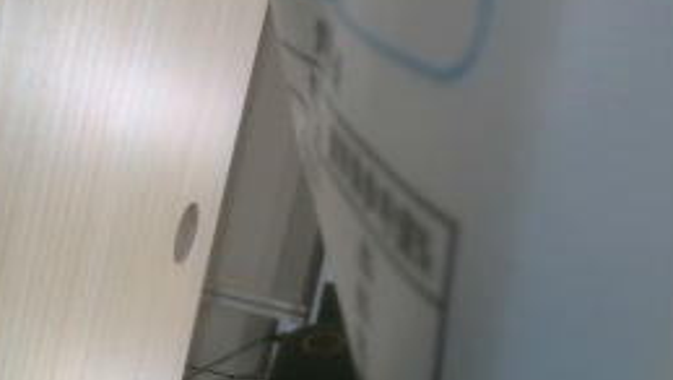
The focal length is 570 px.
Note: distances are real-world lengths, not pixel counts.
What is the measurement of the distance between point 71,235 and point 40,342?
0.052 metres

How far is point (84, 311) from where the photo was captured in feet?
1.034

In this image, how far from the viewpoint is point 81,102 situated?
260 millimetres

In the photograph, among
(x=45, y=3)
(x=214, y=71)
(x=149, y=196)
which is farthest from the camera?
(x=214, y=71)

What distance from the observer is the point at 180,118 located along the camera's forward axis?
0.386 meters

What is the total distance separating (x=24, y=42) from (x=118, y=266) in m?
0.164

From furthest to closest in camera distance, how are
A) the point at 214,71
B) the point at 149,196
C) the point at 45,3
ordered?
the point at 214,71, the point at 149,196, the point at 45,3

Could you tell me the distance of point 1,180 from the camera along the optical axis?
0.220m

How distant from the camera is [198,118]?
1.380ft

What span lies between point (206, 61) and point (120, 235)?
0.139 metres

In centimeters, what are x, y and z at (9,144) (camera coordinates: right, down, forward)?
(-11.9, -1.6, 21.9)

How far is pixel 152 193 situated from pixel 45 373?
0.123 meters

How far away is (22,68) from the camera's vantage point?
0.709 ft

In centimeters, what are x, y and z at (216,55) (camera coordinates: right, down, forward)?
(-8.5, -9.7, 42.4)

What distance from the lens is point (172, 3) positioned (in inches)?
12.95

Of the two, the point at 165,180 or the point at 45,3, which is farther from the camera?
the point at 165,180

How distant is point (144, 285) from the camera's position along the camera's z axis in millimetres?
398

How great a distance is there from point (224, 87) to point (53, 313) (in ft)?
0.766

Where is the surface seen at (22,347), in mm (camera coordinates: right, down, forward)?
(-140, 71, 262)

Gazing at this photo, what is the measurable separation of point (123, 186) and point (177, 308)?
7.84 inches

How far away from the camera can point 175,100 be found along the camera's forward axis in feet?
1.205

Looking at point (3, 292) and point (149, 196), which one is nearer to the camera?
point (3, 292)

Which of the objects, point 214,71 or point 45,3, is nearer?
point 45,3
